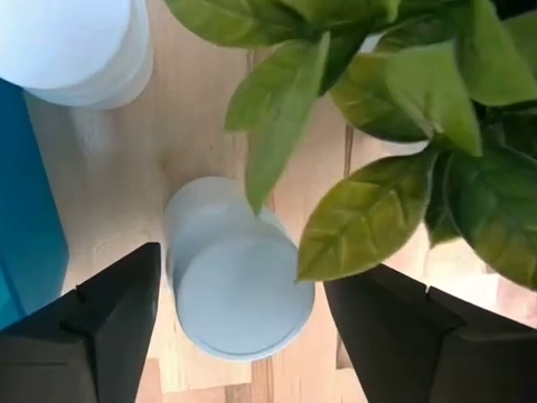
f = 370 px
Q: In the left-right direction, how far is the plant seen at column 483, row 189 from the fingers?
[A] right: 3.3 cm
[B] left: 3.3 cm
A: A
